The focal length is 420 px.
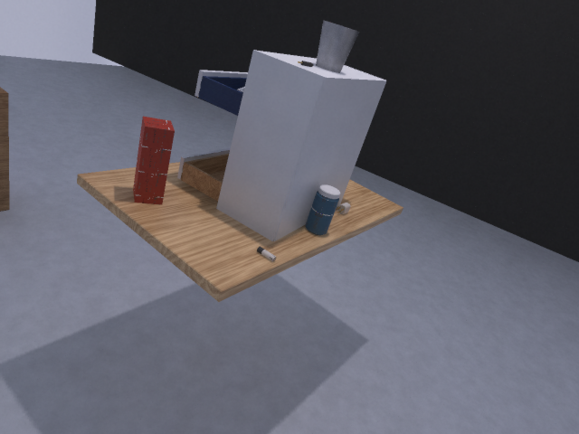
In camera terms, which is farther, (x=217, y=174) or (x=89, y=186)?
(x=217, y=174)

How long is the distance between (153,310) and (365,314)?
106.5 cm

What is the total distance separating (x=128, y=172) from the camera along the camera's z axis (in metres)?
1.19

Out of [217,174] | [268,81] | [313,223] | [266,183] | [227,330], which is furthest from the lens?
[227,330]

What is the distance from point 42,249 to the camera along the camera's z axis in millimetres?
1946

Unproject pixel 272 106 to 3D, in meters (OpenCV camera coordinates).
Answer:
(-0.039, -0.257, 0.978)

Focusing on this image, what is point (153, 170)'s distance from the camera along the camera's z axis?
102.7 centimetres

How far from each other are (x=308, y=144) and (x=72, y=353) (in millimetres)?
1172

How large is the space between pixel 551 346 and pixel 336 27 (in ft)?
7.73

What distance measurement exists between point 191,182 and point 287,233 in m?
0.32

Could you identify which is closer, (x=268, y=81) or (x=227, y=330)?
(x=268, y=81)

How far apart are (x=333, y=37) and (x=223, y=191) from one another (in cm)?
46.9

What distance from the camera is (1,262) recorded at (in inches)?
70.71

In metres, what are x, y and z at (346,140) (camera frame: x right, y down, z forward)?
(0.158, -0.213, 1.178)

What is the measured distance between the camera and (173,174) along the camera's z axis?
125.8 cm

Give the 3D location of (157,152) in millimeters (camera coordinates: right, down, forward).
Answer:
(-314, -154, 1008)

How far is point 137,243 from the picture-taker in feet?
7.18

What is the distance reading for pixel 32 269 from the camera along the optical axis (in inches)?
71.25

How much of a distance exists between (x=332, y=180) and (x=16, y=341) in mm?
1239

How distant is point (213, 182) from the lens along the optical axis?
1153mm

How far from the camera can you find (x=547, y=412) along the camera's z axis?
6.362 feet

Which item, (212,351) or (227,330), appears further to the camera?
(227,330)

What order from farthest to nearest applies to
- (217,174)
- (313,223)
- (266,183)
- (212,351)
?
(212,351), (217,174), (313,223), (266,183)
